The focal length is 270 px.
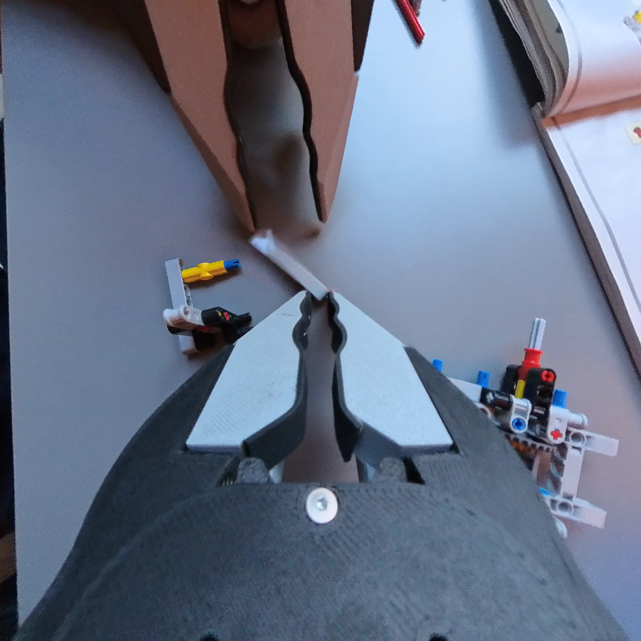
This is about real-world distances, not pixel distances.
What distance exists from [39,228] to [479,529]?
24.9 centimetres

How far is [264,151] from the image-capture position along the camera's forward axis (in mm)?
167

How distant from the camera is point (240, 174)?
0.126 meters

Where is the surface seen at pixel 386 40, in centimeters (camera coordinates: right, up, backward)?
(4.3, 18.2, -17.5)

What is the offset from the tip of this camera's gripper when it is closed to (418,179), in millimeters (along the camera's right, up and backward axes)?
(60, 71, -10)

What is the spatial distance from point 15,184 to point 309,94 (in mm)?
194

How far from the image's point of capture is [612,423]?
14.3cm

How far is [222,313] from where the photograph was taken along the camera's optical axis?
13.1cm

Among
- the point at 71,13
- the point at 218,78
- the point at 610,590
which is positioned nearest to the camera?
the point at 218,78

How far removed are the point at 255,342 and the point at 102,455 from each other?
0.127 metres

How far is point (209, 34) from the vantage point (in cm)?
9.9

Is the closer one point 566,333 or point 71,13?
point 566,333

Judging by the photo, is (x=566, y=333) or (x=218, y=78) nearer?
(x=218, y=78)

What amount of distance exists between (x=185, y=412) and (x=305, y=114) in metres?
0.133

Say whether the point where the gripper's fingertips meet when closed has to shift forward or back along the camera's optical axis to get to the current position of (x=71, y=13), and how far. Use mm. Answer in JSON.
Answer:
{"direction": "forward", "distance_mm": 29}

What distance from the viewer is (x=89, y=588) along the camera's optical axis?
43mm

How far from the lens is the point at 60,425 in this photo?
15.0 cm

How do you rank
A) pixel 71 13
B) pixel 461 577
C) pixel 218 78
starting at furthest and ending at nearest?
pixel 71 13, pixel 218 78, pixel 461 577

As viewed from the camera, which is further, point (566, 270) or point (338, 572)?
point (566, 270)

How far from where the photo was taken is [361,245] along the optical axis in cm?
15.9

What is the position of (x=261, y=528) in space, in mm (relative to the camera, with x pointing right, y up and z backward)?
(-10, -36, -47)

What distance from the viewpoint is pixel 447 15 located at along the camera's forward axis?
17.6 cm

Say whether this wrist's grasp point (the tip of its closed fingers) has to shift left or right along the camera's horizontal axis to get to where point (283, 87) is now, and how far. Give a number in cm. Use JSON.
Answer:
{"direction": "left", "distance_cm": 2.3}

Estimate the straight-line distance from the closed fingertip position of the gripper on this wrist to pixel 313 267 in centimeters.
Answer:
1.8

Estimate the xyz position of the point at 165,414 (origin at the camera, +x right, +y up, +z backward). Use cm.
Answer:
(-4.1, -2.5, -7.1)

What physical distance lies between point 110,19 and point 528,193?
294mm
